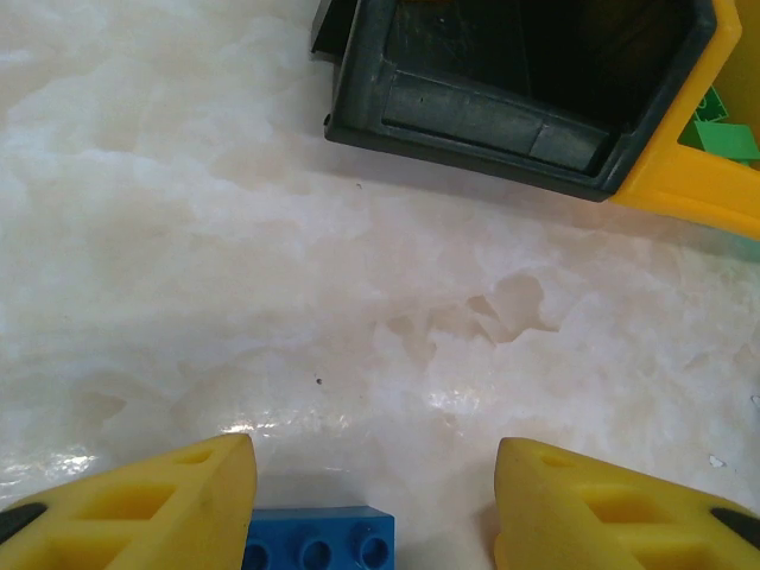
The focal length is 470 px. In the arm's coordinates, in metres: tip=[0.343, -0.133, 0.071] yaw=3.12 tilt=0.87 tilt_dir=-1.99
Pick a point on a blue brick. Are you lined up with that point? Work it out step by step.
Blue brick: at (352, 537)
Where the gripper would land, going straight down: (296, 454)
Gap right in the image ≈ 0.010 m
Gap up in the image ≈ -0.021 m
Image right, in the arm's axes = (cos(yaw), sin(yaw)) = (cos(3.12), sin(3.12)) = (-1.000, 0.022)
Image up, in the arm's axes = (-sin(yaw), cos(yaw)) = (-0.022, -1.000)
Move = gap right * image right + gap up * image up = 0.010 * (-1.000, 0.022) + (-0.021) * (-0.022, -1.000) = (-0.010, 0.021) m
New position = tip + move = (0.343, -0.133) + (-0.010, 0.021) = (0.333, -0.112) m
Distance to move = sqrt((-0.010)^2 + 0.021^2) = 0.023 m
Lined up (within 0.02 m)? 0.023 >= 0.02, so no
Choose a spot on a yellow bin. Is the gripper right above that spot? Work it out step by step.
Yellow bin: at (679, 181)
Where the gripper would land, going straight down: (296, 454)
Gap right in the image ≈ 0.144 m
Gap up in the image ≈ 0.108 m
Image right, in the arm's axes = (cos(yaw), sin(yaw)) = (cos(3.12), sin(3.12)) = (-1.000, 0.022)
Image up, in the arm's axes = (-sin(yaw), cos(yaw)) = (-0.022, -1.000)
Move = gap right * image right + gap up * image up = 0.144 * (-1.000, 0.022) + 0.108 * (-0.022, -1.000) = (-0.146, -0.105) m
New position = tip + move = (0.343, -0.133) + (-0.146, -0.105) = (0.197, -0.238) m
Distance to move = sqrt((-0.146)^2 + (-0.105)^2) = 0.180 m
Lined up (within 0.02 m)? 0.180 >= 0.02, so no
